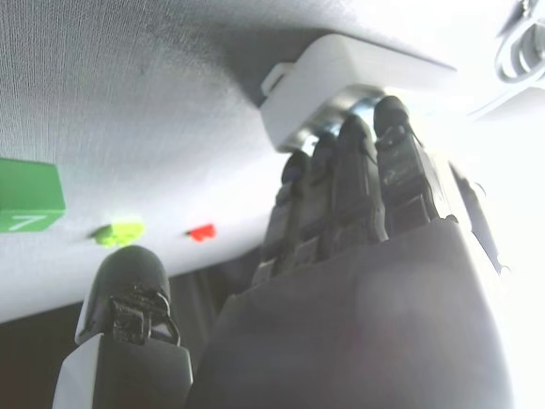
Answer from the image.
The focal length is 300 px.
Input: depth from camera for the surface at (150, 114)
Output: approx. 15.1 cm
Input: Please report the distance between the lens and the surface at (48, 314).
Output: approx. 55.8 cm
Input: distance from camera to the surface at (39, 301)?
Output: approx. 45.0 cm
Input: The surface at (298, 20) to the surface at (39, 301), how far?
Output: approx. 52.0 cm
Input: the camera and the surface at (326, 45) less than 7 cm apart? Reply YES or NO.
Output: NO
